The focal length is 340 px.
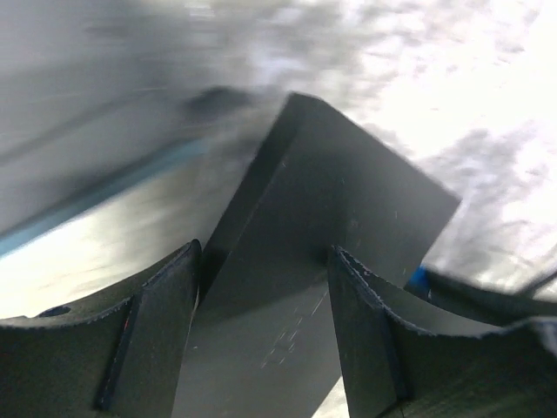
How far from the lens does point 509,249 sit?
0.245 m

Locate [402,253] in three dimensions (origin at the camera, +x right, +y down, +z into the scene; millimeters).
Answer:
(62, 21, 170)

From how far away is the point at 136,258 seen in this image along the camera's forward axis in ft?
0.485

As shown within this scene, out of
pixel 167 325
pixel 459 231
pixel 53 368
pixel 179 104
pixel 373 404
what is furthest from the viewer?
pixel 459 231

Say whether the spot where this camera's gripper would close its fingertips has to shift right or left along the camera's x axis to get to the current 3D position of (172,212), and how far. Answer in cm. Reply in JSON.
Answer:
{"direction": "left", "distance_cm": 3.9}

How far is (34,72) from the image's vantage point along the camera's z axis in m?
0.111

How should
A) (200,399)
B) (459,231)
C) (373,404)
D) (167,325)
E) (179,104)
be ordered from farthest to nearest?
(459,231), (200,399), (179,104), (167,325), (373,404)

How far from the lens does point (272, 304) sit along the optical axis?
0.491ft

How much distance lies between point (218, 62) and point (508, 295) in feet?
0.549

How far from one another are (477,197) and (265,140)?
147 mm

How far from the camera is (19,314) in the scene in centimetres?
13.9

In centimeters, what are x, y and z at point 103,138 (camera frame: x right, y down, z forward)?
(-4.4, -1.8, 8.6)

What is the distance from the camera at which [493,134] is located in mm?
194

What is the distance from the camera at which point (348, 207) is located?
14.8 cm

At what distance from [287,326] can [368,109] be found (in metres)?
0.108

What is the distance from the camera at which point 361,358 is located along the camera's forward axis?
9.2 centimetres

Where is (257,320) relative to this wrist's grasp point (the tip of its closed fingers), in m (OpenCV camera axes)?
(-0.003, 0.030, 0.000)

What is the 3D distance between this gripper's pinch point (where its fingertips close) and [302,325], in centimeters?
4.2

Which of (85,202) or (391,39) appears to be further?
(391,39)

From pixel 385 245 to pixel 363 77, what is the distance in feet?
0.256

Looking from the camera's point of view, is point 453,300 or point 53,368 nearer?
point 53,368

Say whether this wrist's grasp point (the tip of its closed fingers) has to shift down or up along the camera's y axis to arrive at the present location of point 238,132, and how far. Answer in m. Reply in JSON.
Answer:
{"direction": "up", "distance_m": 0.050}

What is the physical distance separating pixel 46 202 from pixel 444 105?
0.177 meters

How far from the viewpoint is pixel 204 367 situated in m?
0.147

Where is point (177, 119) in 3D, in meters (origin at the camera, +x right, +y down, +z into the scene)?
(-0.039, -0.036, 0.132)

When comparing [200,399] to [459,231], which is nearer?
[200,399]
